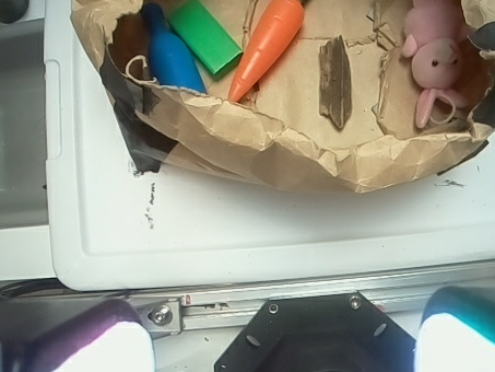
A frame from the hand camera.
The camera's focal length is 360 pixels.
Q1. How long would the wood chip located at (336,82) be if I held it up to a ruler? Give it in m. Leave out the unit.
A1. 0.074

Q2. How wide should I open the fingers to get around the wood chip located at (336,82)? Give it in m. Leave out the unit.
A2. 0.026

